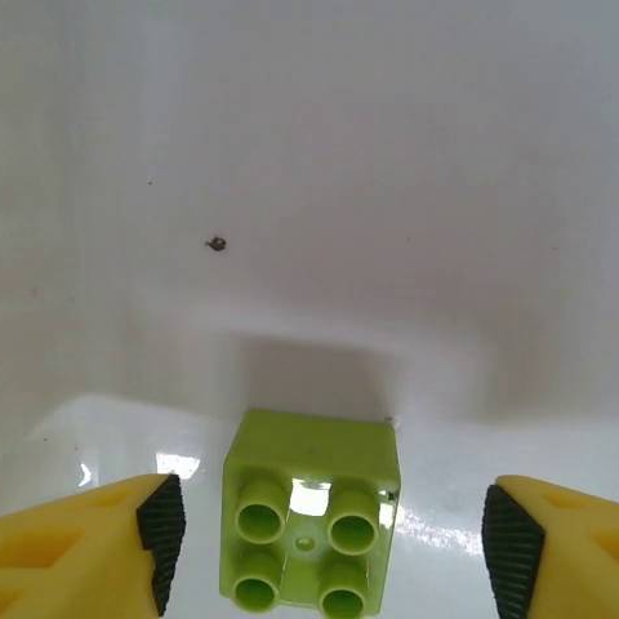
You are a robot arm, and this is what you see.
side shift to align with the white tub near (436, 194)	2 cm to the right
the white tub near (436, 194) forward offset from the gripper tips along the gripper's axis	2 cm
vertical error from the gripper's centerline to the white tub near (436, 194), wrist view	5 cm up
